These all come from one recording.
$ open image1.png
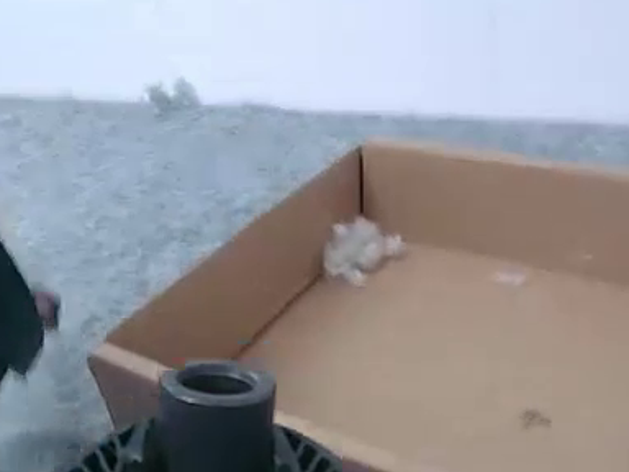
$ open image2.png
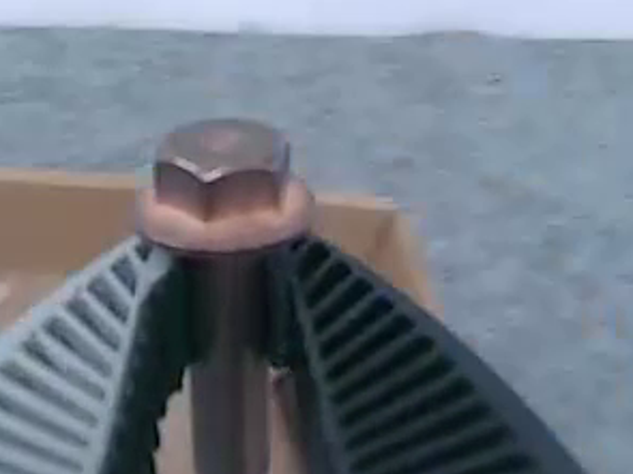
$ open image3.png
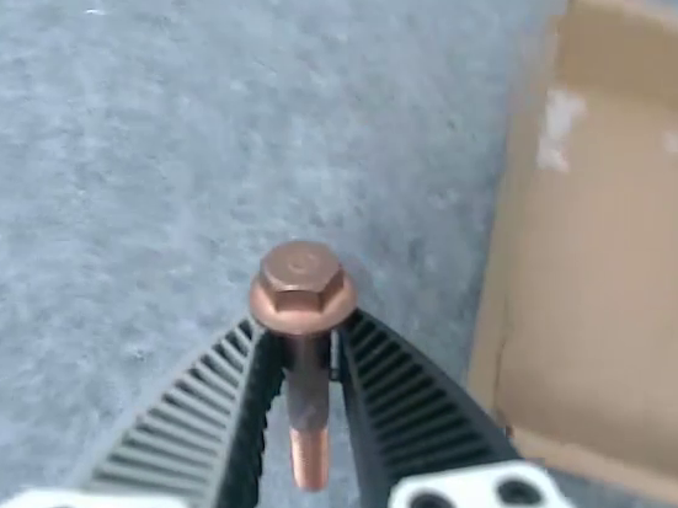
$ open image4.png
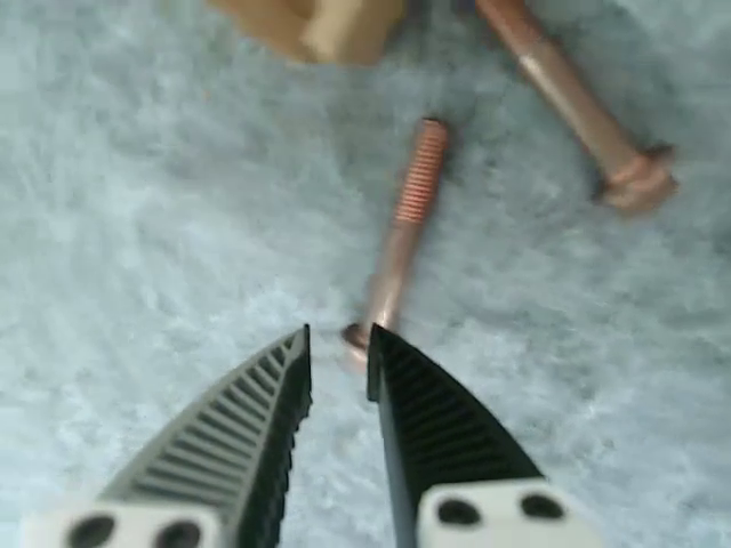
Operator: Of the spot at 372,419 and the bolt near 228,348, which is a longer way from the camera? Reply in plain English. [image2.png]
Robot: The bolt near 228,348 is deeper.
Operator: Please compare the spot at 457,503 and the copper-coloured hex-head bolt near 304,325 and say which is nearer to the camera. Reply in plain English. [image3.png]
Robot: It's the spot at 457,503.
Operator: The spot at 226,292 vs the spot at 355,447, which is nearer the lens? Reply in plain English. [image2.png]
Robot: The nearer one is the spot at 355,447.
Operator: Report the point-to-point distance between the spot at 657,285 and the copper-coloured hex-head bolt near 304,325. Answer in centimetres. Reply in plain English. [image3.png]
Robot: Roughly 19.7cm.
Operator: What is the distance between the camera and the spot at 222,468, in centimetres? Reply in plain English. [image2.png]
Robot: Its depth is about 13.8cm.
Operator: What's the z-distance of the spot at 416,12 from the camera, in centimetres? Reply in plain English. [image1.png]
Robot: 40.7cm from the camera.
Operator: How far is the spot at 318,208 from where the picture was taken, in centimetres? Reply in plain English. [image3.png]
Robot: It's roughly 24.3cm from the lens.
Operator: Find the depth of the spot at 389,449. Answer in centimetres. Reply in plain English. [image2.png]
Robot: 9.3cm from the camera.
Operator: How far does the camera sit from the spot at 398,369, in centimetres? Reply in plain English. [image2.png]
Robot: Somewhere near 10.2cm.
